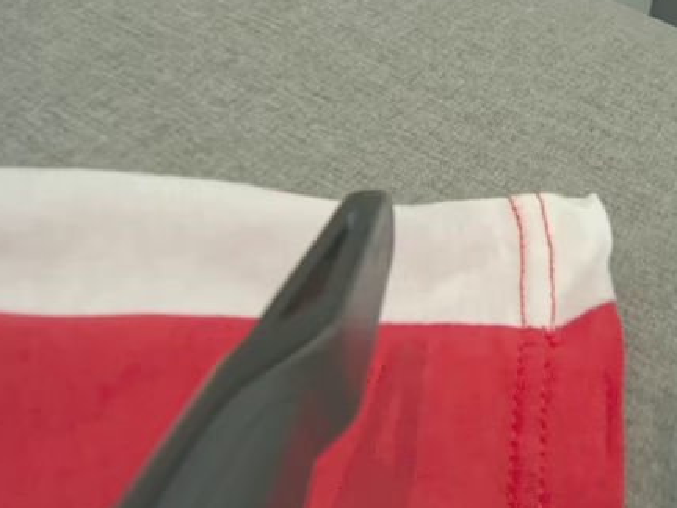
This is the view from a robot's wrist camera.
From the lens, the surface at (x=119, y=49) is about 23.0 centimetres away.
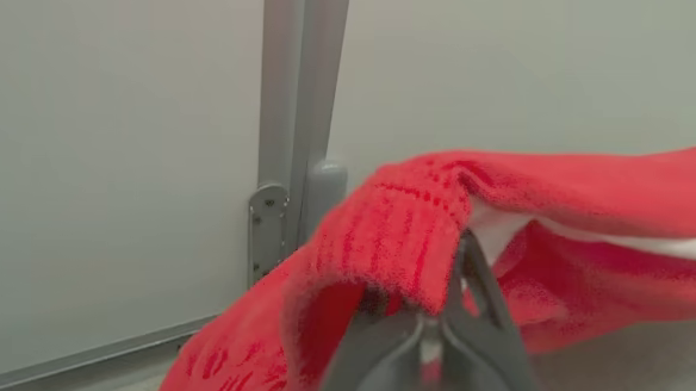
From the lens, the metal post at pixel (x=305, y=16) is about 43.7 centimetres away.
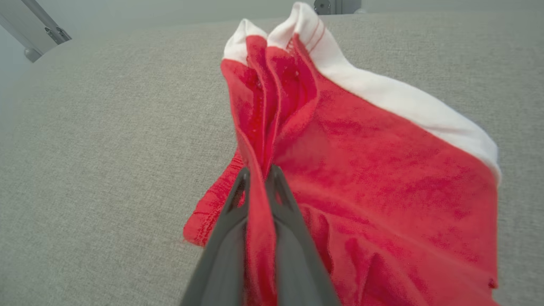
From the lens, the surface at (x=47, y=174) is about 26.9 centimetres away.
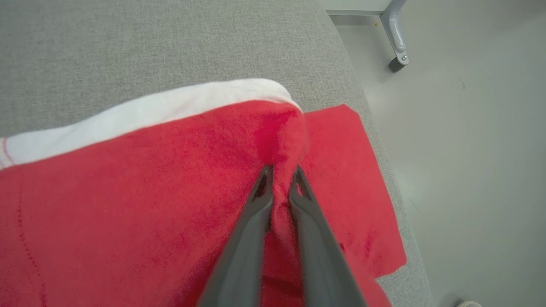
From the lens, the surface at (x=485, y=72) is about 73.1 centimetres away.
